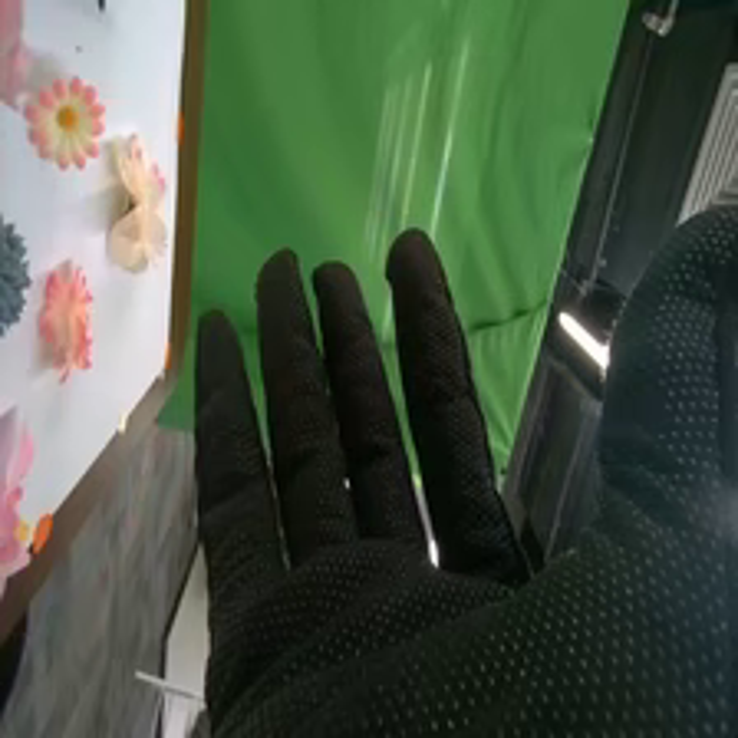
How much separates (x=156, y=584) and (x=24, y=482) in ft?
8.18

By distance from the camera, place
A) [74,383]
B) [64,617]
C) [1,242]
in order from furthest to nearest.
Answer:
[64,617] → [74,383] → [1,242]

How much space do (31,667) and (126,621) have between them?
0.73 metres

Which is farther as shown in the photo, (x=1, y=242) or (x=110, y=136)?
(x=110, y=136)

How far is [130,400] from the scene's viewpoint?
377 millimetres

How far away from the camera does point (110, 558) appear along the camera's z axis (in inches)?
68.33

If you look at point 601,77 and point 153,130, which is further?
point 601,77

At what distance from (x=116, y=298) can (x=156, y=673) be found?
2.83m

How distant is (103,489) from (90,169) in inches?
6.76

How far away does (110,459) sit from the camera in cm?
35.5

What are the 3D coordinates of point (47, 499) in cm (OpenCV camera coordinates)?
(-24.4, 5.6, 27.7)

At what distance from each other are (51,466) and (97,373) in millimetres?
56

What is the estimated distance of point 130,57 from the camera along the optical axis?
1.001 ft

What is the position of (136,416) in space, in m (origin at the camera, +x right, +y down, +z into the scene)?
(-0.252, 0.030, 0.395)

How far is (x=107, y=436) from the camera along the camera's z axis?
345mm

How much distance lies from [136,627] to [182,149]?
2279 millimetres

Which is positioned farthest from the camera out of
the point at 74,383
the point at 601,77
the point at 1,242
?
the point at 601,77

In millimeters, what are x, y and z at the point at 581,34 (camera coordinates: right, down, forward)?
(378, -338, 667)

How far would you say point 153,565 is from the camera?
227.1 centimetres

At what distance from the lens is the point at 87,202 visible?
0.908 ft

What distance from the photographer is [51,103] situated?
0.22 m

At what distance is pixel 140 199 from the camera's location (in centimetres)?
30.9

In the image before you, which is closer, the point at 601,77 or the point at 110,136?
the point at 110,136
